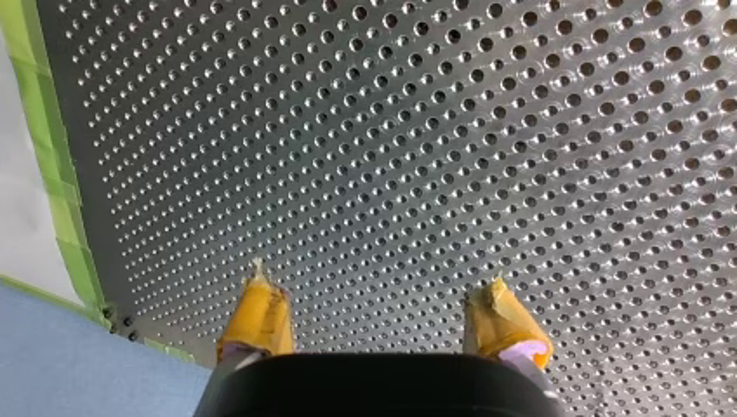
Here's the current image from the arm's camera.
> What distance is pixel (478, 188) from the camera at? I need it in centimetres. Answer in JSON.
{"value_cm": 38.1}
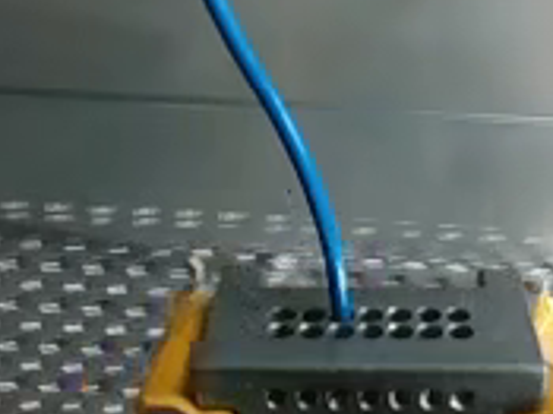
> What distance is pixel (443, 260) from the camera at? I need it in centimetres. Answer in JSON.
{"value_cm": 43.8}
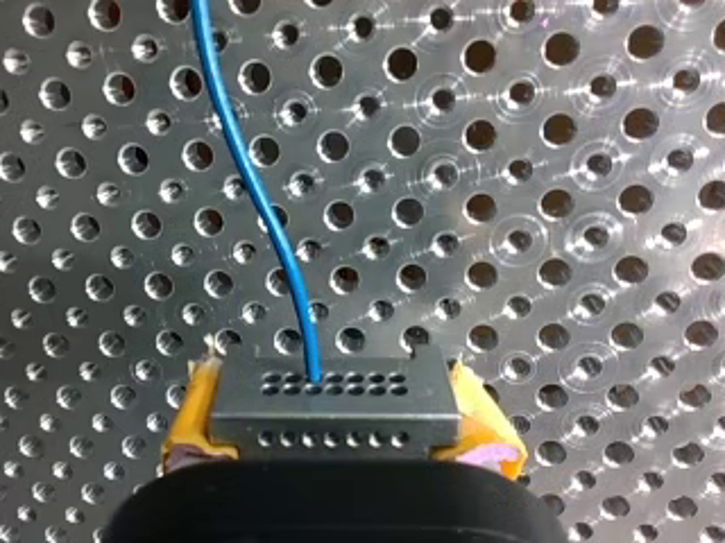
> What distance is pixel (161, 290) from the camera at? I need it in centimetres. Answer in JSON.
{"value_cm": 21.7}
